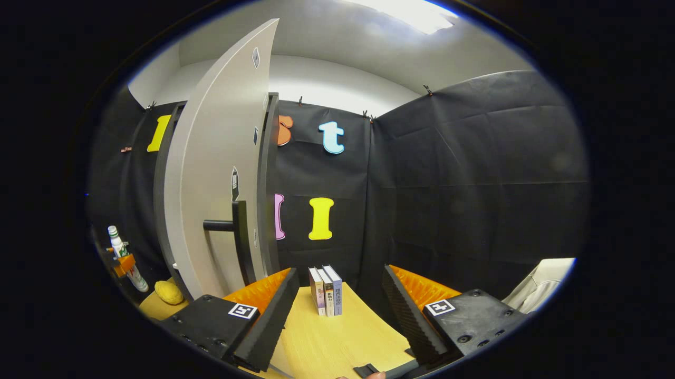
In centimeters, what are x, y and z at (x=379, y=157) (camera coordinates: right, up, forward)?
(27.8, 27.9, 110.8)

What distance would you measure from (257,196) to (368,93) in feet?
5.178

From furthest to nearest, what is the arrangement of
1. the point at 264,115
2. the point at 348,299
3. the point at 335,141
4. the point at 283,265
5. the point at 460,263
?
the point at 335,141, the point at 283,265, the point at 348,299, the point at 460,263, the point at 264,115

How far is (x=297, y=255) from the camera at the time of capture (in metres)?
0.982

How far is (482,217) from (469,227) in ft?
0.265

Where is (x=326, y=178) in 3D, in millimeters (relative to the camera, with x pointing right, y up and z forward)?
(-80, 108, 1072)

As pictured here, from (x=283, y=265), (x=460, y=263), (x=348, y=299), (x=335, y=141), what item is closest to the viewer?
(x=460, y=263)

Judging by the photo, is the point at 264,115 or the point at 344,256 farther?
the point at 344,256

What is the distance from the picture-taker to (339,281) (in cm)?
55.1

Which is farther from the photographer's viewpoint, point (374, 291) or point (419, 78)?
point (419, 78)

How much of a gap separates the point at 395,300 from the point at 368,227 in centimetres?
109.5

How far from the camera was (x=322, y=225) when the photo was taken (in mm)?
1056

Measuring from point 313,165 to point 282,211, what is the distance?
37.2 cm

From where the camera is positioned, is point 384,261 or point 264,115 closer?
point 264,115

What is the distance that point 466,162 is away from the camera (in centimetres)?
56.8

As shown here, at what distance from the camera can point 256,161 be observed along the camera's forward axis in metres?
0.369

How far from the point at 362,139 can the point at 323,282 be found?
3.535 ft

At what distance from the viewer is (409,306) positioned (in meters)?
0.072

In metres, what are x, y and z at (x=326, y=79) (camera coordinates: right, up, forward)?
(-0.119, 1.185, 1.220)

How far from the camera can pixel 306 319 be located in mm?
525

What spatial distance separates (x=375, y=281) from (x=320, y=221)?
62.2 cm

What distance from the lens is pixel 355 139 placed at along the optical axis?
3.843ft

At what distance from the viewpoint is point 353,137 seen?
45.92 inches
